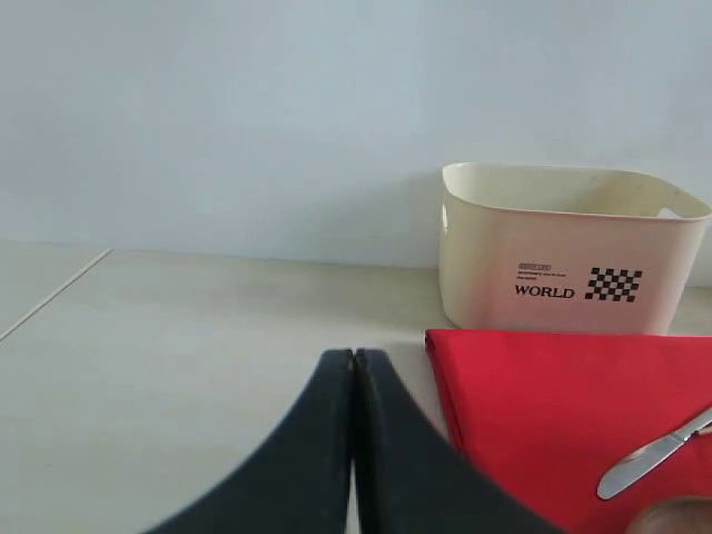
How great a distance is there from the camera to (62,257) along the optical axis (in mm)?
701

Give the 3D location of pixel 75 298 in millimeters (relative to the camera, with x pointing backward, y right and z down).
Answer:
(-600, -302, 61)

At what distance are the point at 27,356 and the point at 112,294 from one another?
12.9 cm

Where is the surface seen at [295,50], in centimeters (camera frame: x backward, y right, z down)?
(-61.4, -6.5, -21.4)

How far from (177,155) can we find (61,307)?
21.8cm

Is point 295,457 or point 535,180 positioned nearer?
point 295,457

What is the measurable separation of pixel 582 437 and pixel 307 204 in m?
0.409

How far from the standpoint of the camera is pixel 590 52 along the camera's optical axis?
1.969 ft

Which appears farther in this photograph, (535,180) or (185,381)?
(535,180)

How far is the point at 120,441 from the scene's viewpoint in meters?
0.410

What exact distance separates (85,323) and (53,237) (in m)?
0.232

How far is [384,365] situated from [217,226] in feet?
2.068

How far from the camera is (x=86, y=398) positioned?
45.0 cm

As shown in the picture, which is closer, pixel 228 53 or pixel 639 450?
pixel 639 450

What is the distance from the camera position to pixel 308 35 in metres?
0.606

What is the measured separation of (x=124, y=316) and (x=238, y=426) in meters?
0.216

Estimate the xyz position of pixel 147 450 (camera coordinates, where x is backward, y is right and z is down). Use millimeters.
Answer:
(-404, -151, 152)

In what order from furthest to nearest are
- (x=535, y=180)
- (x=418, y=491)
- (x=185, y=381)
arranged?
(x=535, y=180)
(x=185, y=381)
(x=418, y=491)

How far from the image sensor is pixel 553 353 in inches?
20.05

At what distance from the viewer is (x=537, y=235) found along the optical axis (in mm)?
505

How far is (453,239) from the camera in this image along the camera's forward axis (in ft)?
1.827

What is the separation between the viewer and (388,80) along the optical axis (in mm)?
622

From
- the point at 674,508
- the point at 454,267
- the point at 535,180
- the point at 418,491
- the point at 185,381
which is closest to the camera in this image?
the point at 418,491
